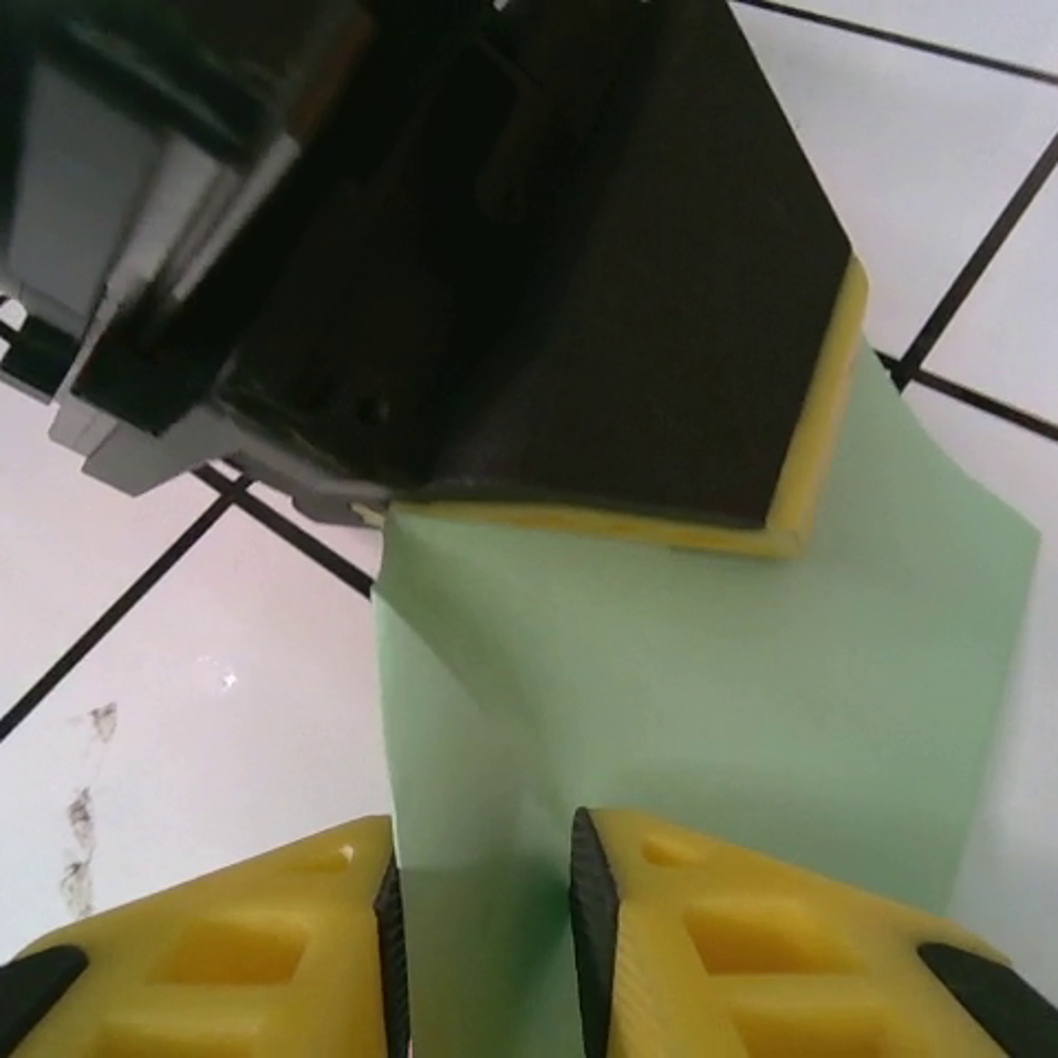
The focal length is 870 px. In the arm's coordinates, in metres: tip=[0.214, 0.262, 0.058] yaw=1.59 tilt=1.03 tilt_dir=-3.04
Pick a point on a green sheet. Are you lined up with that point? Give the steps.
Green sheet: pixel (799, 710)
Where the gripper would land, going straight down: (540, 928)
Gap right in the image ≈ 0.045 m
Gap up in the image ≈ 0.032 m
Image right, in the arm's axes = (cos(yaw), sin(yaw)) = (cos(1.59), sin(1.59)) = (-0.019, 1.000)
Image up, in the arm's axes = (-sin(yaw), cos(yaw)) = (-1.000, -0.019)
Move = gap right × image right + gap up × image up = 0.045 × (-0.019, 1.000) + 0.032 × (-1.000, -0.019) = (-0.033, 0.044) m
Goal = tip + move = (0.214, 0.262) + (-0.033, 0.044) = (0.181, 0.306) m
Length of the move = √((-0.033)² + 0.044²) = 0.055 m
Lined up (within 0.02 m)? 0.055 ≥ 0.02, so no
